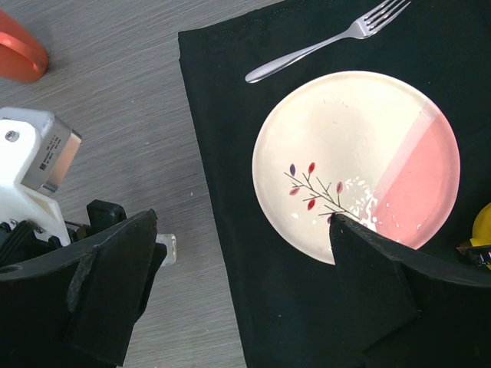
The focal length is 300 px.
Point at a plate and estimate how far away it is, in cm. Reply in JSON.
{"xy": [357, 145], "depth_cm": 32.3}
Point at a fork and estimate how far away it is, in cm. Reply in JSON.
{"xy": [384, 13], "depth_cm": 33.8}
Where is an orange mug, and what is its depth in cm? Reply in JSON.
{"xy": [29, 55], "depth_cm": 36.0}
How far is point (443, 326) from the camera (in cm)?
6.2
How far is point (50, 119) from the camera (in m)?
0.16
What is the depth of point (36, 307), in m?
0.07
